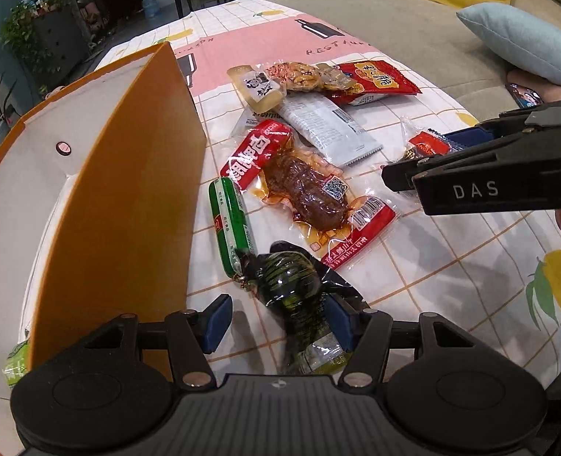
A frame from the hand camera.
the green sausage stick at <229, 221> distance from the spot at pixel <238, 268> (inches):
1.4
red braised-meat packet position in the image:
<303, 191>
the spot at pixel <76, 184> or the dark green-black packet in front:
spot at pixel <76, 184>
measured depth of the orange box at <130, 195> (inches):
5.0
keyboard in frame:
No
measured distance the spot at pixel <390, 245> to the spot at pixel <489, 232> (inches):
3.6
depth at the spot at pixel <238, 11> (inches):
23.9
